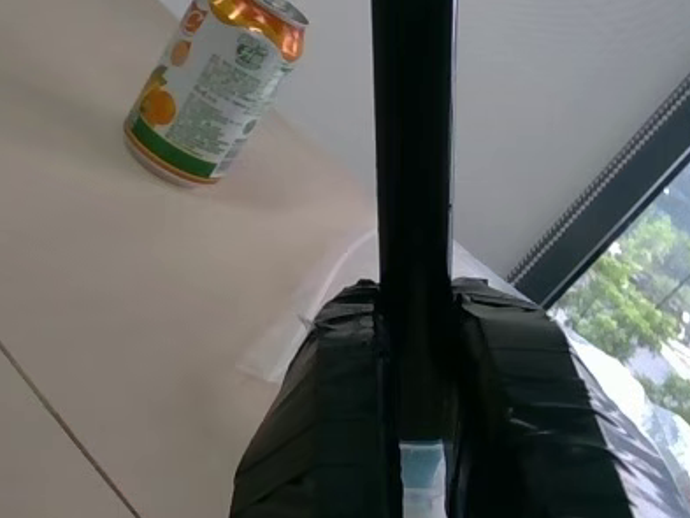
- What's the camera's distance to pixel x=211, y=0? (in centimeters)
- About 33.3 cm.
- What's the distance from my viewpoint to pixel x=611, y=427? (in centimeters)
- About 6.3 cm.
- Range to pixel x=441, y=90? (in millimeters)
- About 74 mm.
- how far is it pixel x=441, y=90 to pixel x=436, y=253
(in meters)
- About 0.018 m.
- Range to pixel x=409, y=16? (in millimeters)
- About 71 mm.
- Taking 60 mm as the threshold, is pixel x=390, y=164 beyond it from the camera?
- Yes.
